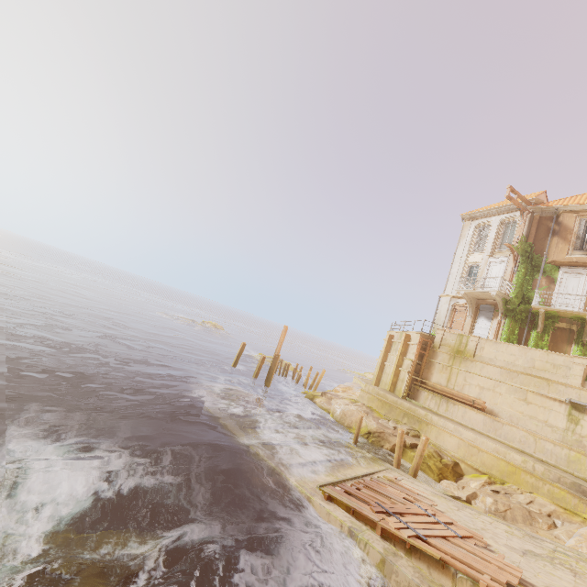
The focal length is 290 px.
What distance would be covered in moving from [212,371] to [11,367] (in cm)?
1454

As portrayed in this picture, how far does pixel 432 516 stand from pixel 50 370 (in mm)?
18234

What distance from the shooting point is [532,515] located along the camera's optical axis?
12.1m

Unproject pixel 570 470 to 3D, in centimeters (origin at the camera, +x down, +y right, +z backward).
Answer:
(841, 1311, -1391)

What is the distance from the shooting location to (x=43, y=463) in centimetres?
838

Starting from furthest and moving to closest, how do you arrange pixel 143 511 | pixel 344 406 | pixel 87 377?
pixel 344 406 → pixel 87 377 → pixel 143 511

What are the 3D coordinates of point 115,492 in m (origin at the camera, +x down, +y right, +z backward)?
(5.55, -4.97, -8.17)

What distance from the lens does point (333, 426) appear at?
2002 centimetres

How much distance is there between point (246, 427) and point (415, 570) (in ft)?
28.0

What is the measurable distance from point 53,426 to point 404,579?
1200 centimetres

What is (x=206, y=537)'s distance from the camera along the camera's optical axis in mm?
7879

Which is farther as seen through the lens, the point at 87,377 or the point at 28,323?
the point at 28,323

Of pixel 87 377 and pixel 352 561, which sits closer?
pixel 352 561

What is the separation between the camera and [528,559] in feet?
28.0

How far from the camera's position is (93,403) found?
1325 cm

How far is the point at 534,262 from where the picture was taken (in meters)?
22.5

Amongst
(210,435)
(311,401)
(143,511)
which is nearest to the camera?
(143,511)

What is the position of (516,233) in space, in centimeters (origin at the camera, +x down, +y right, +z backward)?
(-479, 1781, -2341)

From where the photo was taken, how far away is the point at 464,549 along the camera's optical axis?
8.35 m

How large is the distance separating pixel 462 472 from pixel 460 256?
19.2 m

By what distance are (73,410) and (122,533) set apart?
719 centimetres

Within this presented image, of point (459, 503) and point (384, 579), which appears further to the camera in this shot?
point (459, 503)

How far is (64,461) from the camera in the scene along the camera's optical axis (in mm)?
8758
